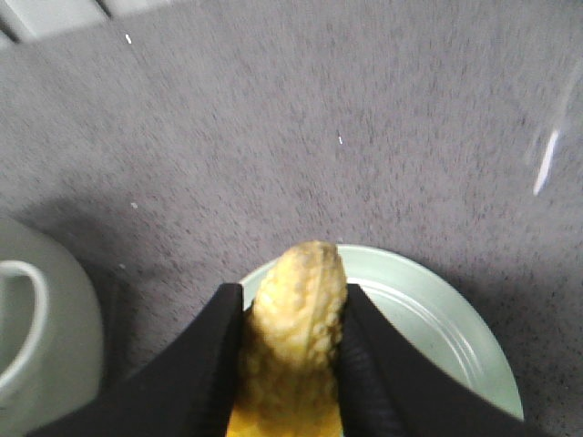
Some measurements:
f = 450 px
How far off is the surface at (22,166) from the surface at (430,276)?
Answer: approx 15.6 inches
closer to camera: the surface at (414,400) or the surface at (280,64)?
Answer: The surface at (414,400), by the look of it.
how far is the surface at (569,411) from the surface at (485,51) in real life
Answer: About 10.9 inches apart.
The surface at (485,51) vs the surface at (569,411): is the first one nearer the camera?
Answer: no
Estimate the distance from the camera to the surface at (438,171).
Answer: Approximately 13.3 inches.
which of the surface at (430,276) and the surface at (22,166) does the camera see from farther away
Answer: The surface at (22,166) sits farther back.
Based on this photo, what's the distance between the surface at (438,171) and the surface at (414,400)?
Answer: Somewhere around 11.4 inches.
